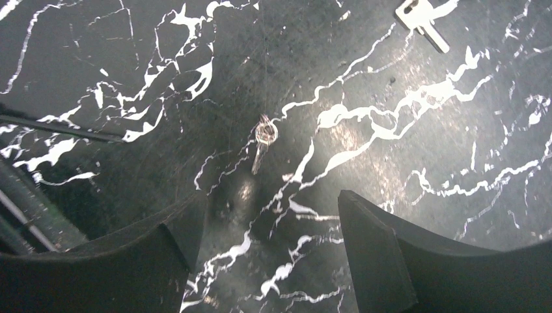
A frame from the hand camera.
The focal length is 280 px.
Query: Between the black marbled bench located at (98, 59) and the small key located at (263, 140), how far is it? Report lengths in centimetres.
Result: About 12.1 cm.
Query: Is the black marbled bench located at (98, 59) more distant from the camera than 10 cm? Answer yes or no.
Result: yes
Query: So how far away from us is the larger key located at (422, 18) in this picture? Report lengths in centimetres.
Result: It's about 17.6 cm away.
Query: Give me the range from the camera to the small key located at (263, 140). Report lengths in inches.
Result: 7.3 in, roughly.
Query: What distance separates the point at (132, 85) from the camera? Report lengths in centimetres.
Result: I'd estimate 18.5 cm.
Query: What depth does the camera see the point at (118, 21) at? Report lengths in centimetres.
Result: Approximately 18.1 cm.
